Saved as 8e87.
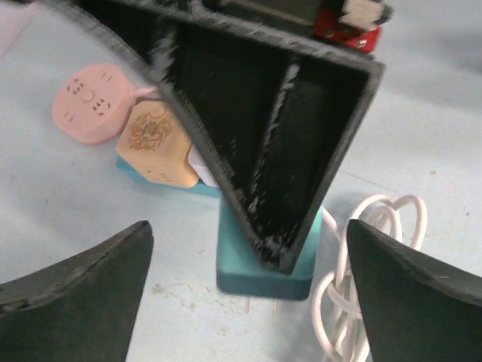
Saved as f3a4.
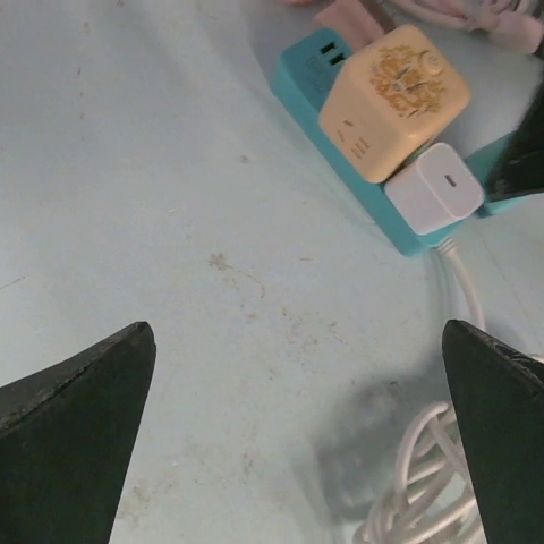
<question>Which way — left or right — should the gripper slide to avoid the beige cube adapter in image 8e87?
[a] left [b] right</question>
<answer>b</answer>
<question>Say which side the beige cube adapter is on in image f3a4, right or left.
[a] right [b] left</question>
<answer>a</answer>
